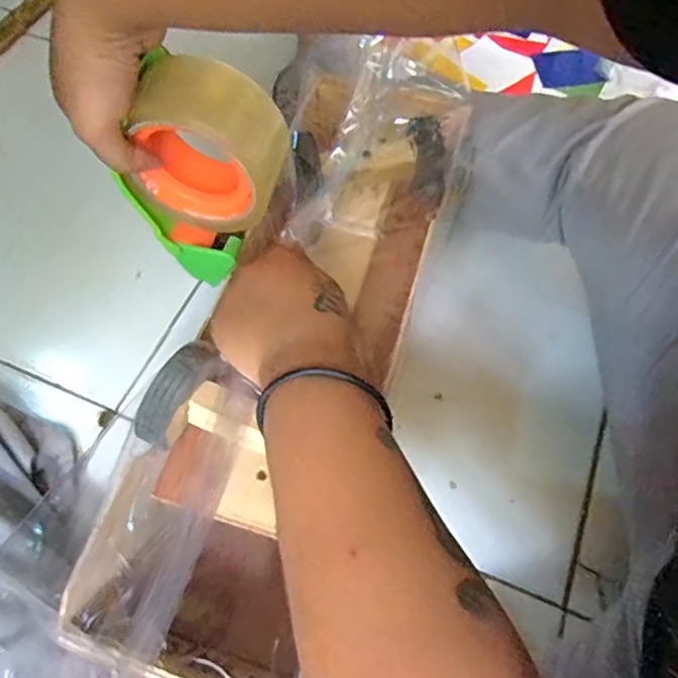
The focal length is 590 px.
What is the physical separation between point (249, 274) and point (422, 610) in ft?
0.689

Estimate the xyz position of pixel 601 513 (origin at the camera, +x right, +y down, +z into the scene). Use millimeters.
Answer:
(213, 141, 480)

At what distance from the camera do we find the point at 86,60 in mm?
282

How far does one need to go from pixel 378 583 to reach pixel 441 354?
0.372m

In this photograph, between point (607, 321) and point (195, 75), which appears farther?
point (607, 321)

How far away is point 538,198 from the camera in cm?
52.3

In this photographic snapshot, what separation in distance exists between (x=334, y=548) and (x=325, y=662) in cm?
3.6

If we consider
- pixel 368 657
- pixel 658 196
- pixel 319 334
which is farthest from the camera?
pixel 658 196

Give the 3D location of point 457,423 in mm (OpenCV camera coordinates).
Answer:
(105, 74, 522)

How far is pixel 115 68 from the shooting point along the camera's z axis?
0.942 feet

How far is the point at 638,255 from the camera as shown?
1.432 feet

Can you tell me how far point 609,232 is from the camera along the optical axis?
1.495 feet

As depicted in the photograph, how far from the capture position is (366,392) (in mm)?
272

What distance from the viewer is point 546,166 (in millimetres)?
508

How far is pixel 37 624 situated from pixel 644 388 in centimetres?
42.9

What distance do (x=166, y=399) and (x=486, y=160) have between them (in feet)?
1.174

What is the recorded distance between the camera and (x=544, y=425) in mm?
512

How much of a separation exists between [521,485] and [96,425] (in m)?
0.365

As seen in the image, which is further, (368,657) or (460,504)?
(460,504)

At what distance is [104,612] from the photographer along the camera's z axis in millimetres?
314

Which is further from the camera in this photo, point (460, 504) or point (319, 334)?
point (460, 504)

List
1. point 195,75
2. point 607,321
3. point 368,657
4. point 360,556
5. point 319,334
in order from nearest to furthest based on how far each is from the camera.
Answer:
point 368,657, point 360,556, point 319,334, point 195,75, point 607,321

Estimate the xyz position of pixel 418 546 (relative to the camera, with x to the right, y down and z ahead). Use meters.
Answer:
(0.028, 0.074, 0.212)
